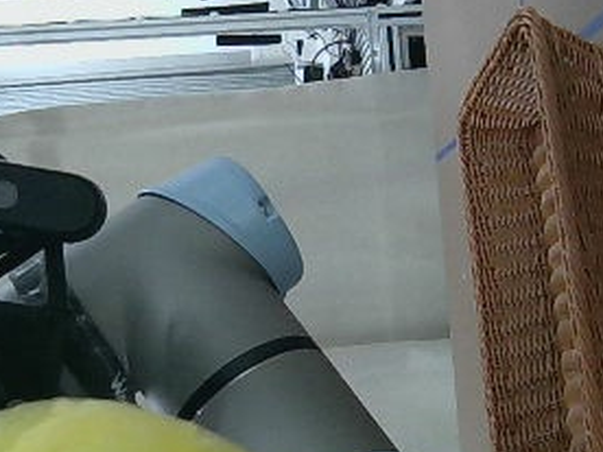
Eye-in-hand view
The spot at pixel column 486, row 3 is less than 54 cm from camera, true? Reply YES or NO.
NO
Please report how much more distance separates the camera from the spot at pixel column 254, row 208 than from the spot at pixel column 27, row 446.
32.7 cm
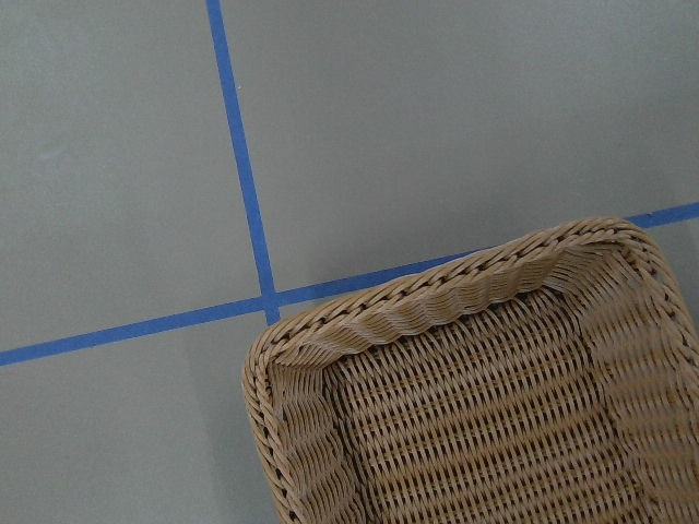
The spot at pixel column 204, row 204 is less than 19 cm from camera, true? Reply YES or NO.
NO
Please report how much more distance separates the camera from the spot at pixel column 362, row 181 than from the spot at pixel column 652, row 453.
6.9 cm
